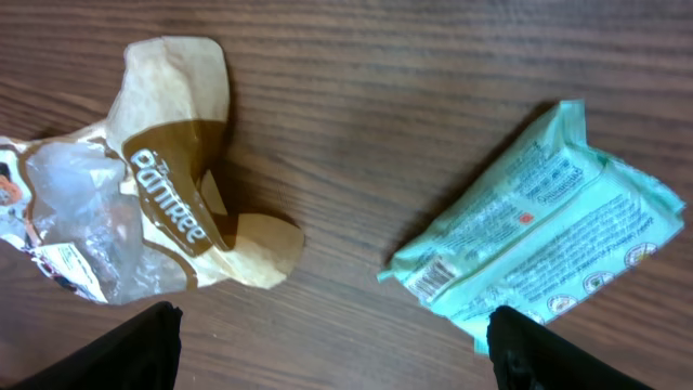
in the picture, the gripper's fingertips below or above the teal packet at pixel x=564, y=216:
Below
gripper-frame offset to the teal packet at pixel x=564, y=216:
Right: 9 centimeters, up: 0 centimeters, forward: 6 centimeters
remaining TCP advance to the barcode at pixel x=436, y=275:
8 centimeters
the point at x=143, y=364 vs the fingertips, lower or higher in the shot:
Lower
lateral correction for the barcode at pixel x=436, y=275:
Right: 5 centimeters
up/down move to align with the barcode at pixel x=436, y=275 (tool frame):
Down: 4 centimeters
